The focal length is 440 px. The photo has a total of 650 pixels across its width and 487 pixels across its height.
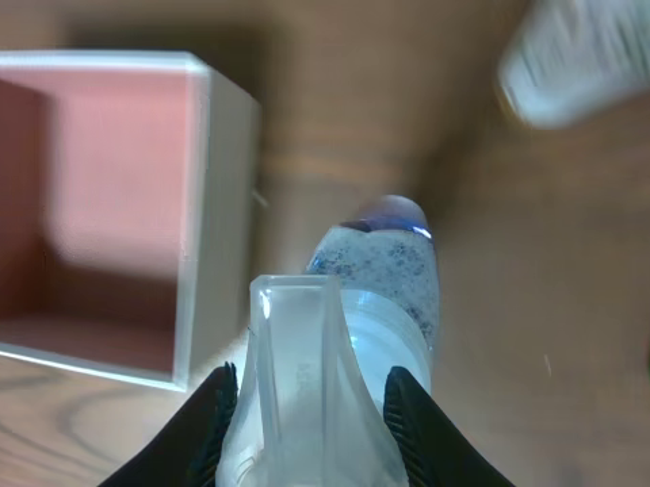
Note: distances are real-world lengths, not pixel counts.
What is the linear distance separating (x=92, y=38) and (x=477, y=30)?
0.982 feet

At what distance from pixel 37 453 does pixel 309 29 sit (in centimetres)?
43.6

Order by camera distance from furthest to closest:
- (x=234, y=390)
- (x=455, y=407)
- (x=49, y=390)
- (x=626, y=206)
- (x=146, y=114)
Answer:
(x=49, y=390) → (x=146, y=114) → (x=455, y=407) → (x=626, y=206) → (x=234, y=390)

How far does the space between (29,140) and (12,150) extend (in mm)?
18

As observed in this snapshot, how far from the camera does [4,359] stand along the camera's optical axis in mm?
391

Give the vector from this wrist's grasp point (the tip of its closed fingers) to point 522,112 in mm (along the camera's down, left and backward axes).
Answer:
(-113, -121, -171)

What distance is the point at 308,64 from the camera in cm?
31.9

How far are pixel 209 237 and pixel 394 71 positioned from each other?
0.566 feet

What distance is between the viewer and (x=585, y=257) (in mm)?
292

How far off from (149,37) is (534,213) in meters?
0.32

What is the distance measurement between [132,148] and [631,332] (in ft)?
1.27

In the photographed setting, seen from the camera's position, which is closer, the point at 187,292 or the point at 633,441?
the point at 187,292

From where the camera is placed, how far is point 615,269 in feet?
0.95

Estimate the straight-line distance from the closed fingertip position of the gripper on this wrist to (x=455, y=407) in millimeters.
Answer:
254

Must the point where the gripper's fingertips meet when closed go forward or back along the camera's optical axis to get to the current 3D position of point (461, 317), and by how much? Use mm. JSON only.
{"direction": "forward", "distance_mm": 216}

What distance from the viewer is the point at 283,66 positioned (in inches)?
12.71

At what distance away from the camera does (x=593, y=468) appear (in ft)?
0.98

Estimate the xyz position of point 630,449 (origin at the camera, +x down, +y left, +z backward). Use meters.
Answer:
(0.137, -0.202, -0.295)

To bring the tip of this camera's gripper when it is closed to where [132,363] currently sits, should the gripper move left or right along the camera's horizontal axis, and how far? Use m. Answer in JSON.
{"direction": "left", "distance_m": 0.121}

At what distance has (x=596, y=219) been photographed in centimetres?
29.0

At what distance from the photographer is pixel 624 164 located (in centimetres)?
28.4

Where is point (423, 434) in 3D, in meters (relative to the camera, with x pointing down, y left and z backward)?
(0.030, -0.015, -0.068)

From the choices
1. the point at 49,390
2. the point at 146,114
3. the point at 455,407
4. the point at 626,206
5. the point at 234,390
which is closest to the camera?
the point at 234,390

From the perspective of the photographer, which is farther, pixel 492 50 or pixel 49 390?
pixel 49 390

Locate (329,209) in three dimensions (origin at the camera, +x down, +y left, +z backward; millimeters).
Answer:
(-25, -3, -323)

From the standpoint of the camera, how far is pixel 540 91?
0.717ft
